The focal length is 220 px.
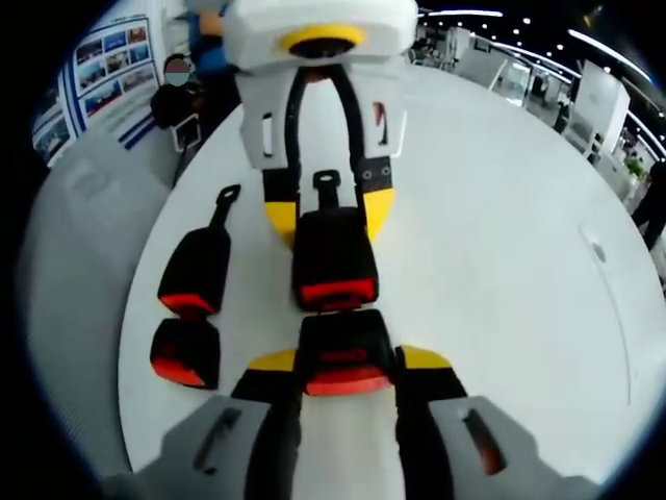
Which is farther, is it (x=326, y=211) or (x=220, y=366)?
(x=326, y=211)

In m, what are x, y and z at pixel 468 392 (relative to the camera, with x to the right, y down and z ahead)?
(0.081, 0.090, 0.104)

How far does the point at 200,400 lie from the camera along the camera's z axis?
0.103 metres

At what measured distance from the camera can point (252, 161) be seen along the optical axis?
11.5 cm

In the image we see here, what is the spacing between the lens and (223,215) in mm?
194

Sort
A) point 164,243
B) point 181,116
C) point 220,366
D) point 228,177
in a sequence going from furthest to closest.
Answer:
point 181,116 → point 228,177 → point 164,243 → point 220,366

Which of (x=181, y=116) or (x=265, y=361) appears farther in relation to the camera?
(x=181, y=116)

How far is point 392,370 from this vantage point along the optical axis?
0.325 ft

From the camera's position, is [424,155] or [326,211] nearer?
[326,211]

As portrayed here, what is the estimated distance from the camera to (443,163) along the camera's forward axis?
0.246 m

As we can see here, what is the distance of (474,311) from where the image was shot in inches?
5.37

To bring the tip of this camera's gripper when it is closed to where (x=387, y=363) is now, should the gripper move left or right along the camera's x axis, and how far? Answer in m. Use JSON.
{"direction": "right", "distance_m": 0.018}

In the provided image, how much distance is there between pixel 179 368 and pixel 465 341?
186 millimetres

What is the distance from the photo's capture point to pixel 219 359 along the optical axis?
0.119 m

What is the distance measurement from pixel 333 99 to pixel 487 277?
489mm

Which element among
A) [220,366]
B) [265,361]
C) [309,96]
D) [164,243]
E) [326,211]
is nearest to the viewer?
[265,361]

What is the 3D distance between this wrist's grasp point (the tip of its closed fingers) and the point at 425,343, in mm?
49

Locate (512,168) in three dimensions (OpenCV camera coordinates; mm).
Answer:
(267, -134, 252)

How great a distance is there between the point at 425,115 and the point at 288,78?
0.385 meters

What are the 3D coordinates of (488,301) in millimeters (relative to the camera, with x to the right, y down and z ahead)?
(111, 37, 139)

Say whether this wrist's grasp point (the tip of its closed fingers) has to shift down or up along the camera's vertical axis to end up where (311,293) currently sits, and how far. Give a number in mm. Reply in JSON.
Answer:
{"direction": "up", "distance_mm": 39}

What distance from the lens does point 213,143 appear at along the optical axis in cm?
33.0

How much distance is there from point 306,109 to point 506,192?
39.6cm

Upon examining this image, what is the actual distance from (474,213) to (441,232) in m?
0.053

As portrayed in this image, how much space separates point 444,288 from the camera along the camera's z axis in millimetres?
149

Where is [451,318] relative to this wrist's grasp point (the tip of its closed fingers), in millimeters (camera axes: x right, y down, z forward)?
(71, -16, 10)

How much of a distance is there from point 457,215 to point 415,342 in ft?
0.427
